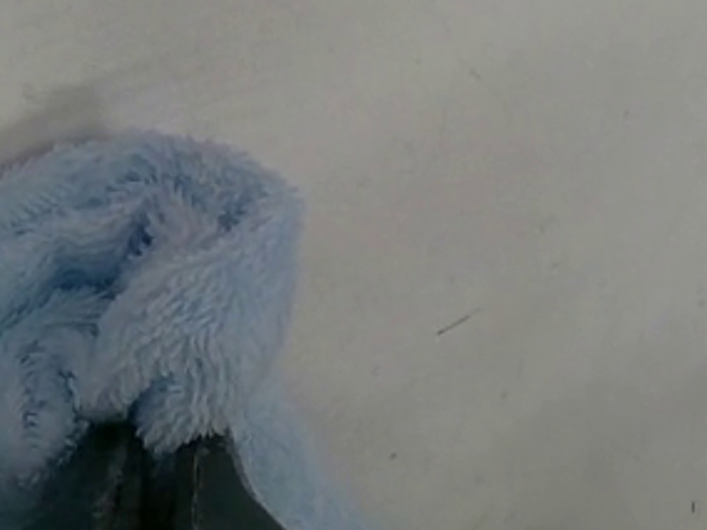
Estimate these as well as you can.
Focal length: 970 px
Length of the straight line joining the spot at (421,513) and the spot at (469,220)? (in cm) 7.0
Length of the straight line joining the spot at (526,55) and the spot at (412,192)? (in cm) 4.0
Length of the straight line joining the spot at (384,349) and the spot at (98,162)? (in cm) 8.3
